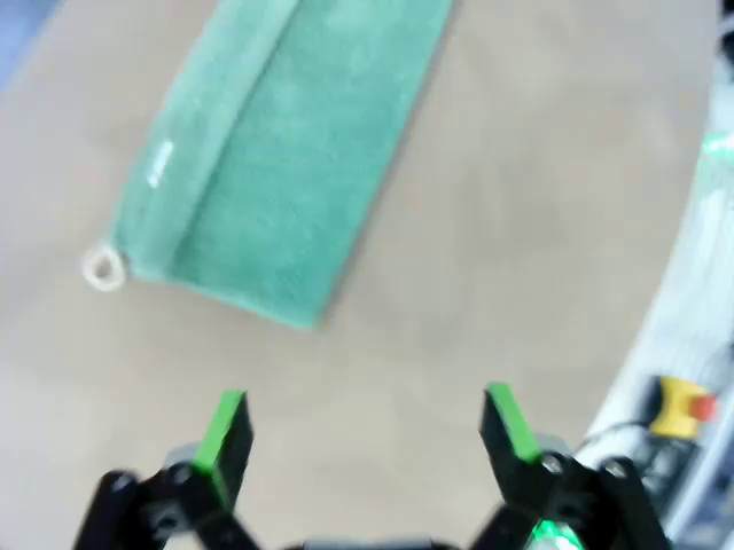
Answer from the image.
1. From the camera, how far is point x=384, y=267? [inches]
Approximately 11.2 in
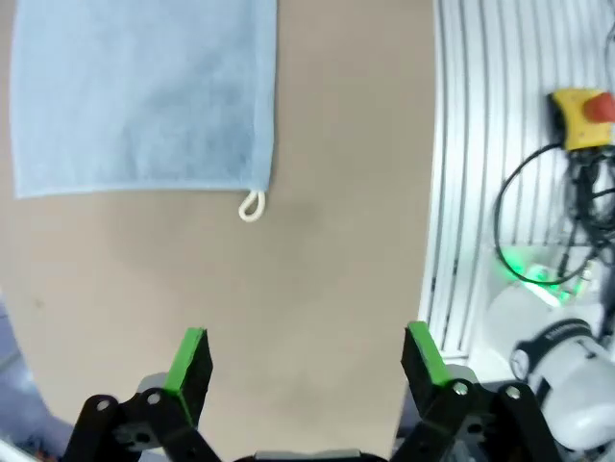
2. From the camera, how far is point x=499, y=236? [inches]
Approximately 17.3 in
